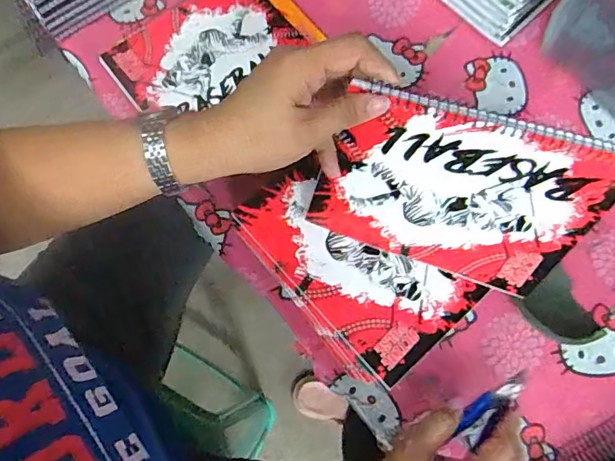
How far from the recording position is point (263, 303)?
1.176 m

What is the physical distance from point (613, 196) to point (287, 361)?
0.911 m

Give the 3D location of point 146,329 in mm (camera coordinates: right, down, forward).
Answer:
(-182, 112, 547)

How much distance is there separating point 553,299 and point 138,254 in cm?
43.8

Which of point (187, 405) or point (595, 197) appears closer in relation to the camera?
point (595, 197)

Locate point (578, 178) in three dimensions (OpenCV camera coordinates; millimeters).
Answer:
(180, -35, 345)

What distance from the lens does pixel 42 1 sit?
1.708 ft

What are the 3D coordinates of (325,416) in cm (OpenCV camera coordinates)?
(3.9, 41.3, 110.2)

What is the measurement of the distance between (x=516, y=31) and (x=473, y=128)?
0.373m

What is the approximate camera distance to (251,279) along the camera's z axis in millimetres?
521

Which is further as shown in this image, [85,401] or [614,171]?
[614,171]

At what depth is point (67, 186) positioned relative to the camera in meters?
0.313

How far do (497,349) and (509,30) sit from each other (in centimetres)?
37.3

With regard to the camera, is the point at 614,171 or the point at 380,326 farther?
the point at 380,326

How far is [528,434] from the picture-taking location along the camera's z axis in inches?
19.81

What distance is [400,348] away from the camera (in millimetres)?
414

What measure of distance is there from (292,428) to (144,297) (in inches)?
26.85

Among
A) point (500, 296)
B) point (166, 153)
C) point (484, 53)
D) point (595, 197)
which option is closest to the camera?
point (166, 153)

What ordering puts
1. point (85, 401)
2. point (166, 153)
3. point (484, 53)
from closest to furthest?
point (85, 401)
point (166, 153)
point (484, 53)

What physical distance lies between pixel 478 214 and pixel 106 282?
0.393 metres

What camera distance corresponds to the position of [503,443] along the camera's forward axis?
0.383m

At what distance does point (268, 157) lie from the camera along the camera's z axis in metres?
0.317

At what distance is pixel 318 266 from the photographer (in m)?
0.428
